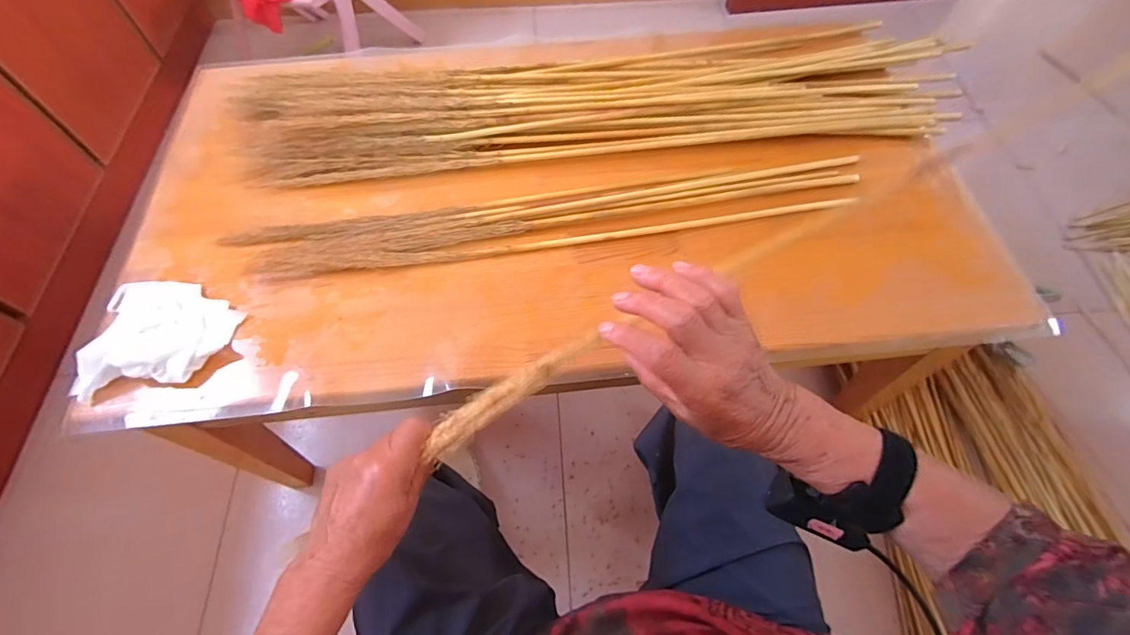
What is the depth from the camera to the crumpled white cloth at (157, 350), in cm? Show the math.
Edge pixels: (69, 395), (246, 315)
Physical size across the line of sight ≈ 21.7 cm
Size in the image = √((246 - 69)² + (395 - 315)²) = 194 px
Focal length ≈ 510 px
Distance = focal length × physical size / size in the image = 510 × 21.7 / 194 = 57.0 cm
